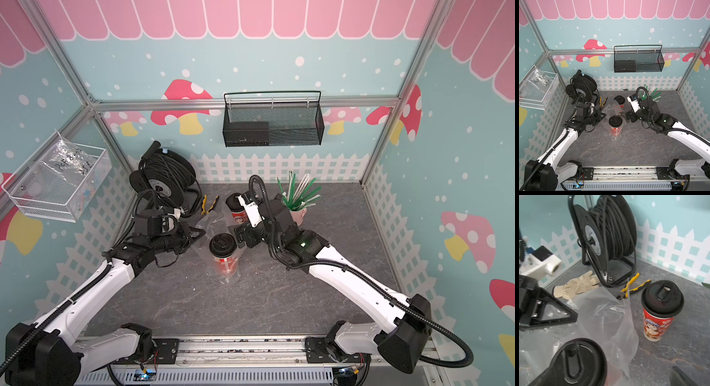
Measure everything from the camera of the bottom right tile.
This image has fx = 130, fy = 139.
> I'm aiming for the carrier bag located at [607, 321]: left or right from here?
Left
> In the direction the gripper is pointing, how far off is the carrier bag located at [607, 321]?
32.6 centimeters
